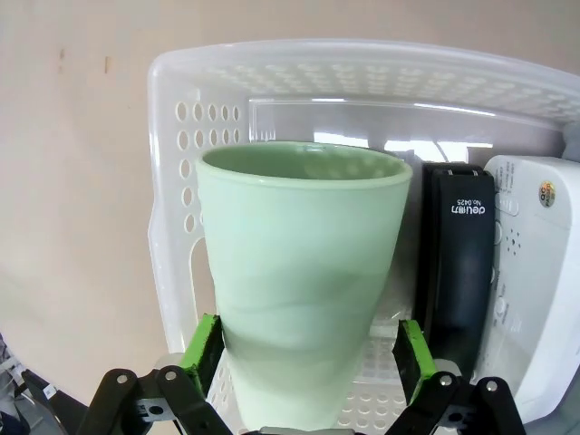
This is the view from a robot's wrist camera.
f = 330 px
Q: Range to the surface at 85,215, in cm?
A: 24.0 centimeters.
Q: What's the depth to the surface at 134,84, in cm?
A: 19.5 centimeters.
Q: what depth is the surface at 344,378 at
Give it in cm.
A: 14.4 centimeters.
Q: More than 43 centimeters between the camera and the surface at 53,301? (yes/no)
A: No.
